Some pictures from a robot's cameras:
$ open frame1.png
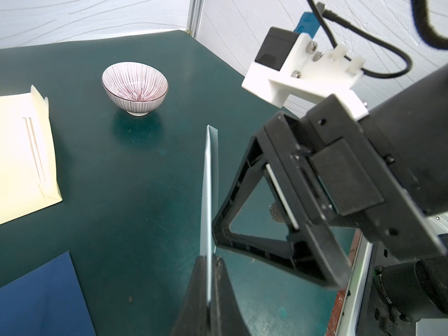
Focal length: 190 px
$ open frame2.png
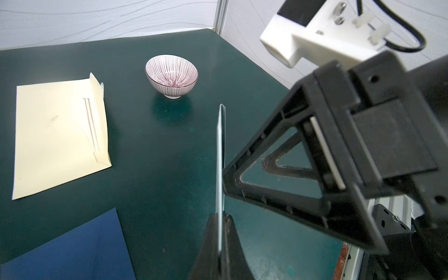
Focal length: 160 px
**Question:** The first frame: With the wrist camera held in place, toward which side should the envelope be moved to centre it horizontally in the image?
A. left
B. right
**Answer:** B. right

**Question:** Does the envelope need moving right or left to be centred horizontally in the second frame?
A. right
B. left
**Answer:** A. right

